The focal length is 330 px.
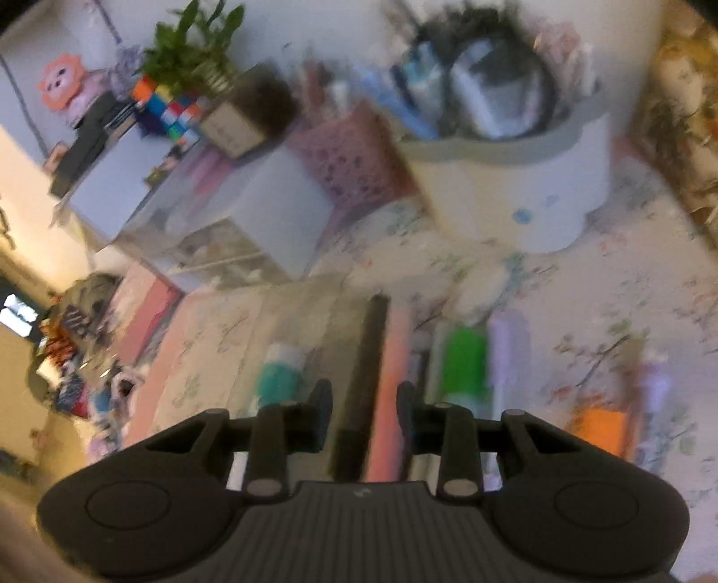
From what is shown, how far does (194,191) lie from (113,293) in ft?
1.986

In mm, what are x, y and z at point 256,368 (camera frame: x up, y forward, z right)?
(-48, 271, -90)

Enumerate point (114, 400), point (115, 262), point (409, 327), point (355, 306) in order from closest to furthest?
point (409, 327) → point (355, 306) → point (114, 400) → point (115, 262)

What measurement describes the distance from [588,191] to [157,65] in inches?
13.60

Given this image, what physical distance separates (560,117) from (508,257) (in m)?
0.102

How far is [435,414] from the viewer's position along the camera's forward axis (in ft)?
0.317

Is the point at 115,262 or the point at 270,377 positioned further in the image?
the point at 115,262

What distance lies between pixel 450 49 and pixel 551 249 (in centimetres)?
13.4

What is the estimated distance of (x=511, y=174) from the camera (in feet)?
0.486

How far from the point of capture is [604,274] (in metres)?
0.165

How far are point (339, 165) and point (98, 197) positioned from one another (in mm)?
240

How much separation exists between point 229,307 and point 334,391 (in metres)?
0.181

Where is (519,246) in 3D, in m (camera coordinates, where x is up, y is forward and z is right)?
(0.041, 0.194, 0.100)

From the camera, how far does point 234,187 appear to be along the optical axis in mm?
269

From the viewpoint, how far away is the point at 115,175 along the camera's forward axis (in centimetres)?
24.3

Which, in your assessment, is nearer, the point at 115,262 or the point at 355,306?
the point at 355,306

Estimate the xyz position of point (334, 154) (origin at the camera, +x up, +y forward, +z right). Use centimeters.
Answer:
(14.1, 27.6, -2.5)

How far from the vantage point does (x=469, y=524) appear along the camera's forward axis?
0.044 metres

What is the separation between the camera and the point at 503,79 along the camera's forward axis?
0.132 metres

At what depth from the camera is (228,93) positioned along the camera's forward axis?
0.733 feet

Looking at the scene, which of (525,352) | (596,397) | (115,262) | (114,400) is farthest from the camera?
(115,262)

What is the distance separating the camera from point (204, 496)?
0.048 m
